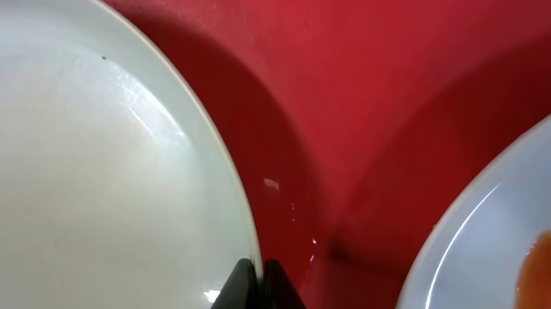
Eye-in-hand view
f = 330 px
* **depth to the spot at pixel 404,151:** 10.3 cm
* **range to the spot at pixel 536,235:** 9.3 cm
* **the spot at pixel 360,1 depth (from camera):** 9.9 cm
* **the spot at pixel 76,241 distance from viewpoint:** 11.3 cm
